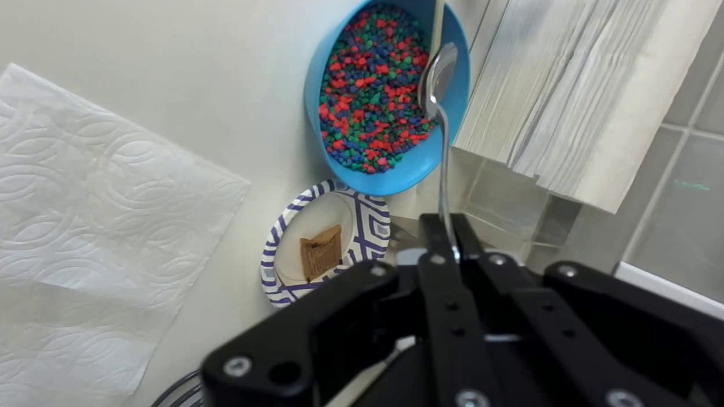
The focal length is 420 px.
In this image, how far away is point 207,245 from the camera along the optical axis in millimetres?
369

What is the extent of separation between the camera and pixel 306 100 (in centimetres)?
35.7

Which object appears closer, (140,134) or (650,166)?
(140,134)

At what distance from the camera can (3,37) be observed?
243 mm

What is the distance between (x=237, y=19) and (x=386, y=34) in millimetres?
121

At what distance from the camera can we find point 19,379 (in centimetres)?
31.1

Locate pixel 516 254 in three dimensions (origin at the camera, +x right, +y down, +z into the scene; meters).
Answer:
(0.196, 0.065, 0.536)

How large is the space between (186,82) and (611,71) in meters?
0.36

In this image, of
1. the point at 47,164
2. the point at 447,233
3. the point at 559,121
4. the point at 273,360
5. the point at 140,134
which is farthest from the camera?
the point at 559,121

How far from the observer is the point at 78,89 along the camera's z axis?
0.27m

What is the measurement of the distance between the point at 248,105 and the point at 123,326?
0.21 m

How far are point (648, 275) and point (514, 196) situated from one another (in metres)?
0.17

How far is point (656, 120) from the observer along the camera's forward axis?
39.8 centimetres

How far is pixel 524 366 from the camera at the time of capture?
8.7 centimetres

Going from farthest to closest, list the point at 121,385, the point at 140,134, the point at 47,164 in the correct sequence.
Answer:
the point at 121,385
the point at 140,134
the point at 47,164

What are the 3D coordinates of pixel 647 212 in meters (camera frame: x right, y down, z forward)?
(0.305, 0.010, 0.452)

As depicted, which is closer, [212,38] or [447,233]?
[447,233]

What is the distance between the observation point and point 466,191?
1.914ft

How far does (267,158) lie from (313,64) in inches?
3.58

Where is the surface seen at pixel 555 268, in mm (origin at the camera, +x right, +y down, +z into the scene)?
(57, 19, 125)

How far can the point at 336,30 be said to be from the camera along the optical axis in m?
0.30

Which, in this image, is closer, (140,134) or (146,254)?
(140,134)

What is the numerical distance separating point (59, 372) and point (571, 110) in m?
0.49
